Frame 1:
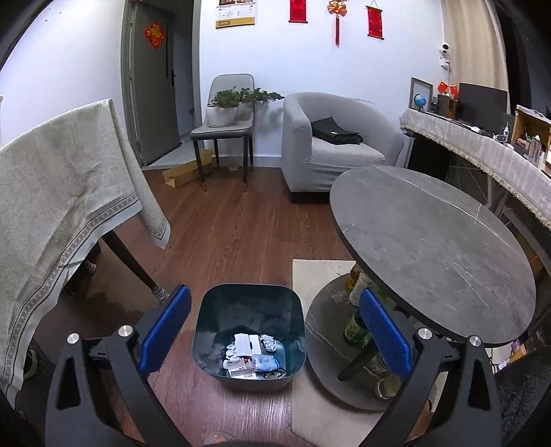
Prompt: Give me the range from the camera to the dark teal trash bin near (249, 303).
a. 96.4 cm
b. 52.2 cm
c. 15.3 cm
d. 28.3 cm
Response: b

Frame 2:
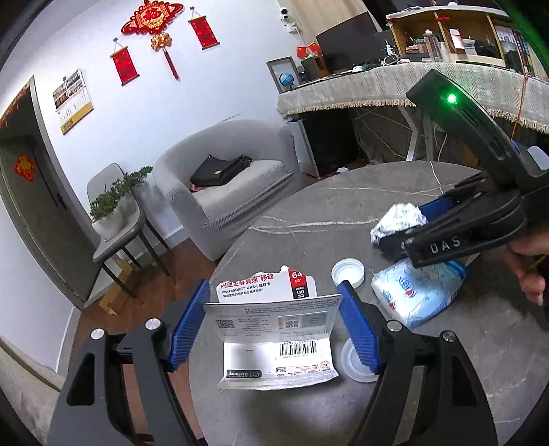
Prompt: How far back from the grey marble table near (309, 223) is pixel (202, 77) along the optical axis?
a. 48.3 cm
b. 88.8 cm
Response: b

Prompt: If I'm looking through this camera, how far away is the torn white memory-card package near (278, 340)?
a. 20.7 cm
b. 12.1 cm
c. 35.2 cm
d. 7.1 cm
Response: b

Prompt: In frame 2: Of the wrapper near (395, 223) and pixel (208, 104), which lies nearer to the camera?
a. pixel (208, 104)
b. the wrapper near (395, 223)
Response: b

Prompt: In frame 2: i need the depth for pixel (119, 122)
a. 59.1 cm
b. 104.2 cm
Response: b

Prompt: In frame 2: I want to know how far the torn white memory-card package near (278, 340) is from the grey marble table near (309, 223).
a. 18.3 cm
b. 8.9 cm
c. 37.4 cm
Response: a

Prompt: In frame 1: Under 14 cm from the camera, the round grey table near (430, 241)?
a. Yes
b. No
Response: b

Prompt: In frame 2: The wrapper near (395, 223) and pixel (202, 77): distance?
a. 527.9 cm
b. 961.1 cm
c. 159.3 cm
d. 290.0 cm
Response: c

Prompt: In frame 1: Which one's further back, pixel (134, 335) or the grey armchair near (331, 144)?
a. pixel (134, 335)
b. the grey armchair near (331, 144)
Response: b

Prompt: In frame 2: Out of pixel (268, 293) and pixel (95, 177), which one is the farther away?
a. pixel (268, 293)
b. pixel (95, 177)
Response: b

